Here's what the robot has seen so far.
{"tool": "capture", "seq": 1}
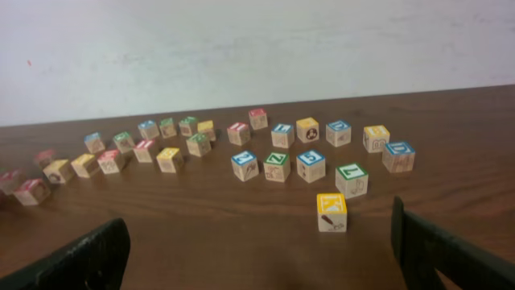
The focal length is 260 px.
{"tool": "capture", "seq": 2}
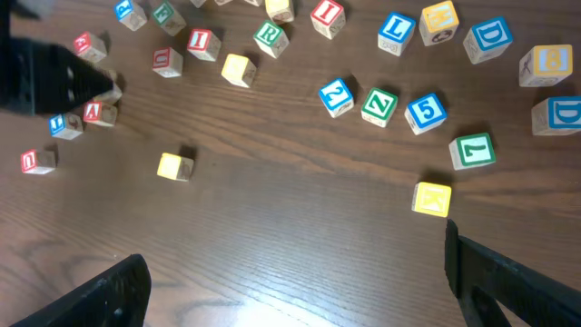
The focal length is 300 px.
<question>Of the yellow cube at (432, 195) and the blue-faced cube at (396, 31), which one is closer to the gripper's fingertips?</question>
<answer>yellow cube</answer>
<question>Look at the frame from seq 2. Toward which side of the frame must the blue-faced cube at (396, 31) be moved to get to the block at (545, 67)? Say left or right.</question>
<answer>right</answer>
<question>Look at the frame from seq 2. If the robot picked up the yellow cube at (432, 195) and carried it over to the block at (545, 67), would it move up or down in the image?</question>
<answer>up</answer>
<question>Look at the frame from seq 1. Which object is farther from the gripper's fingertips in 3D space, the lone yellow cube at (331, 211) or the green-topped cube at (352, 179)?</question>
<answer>green-topped cube</answer>
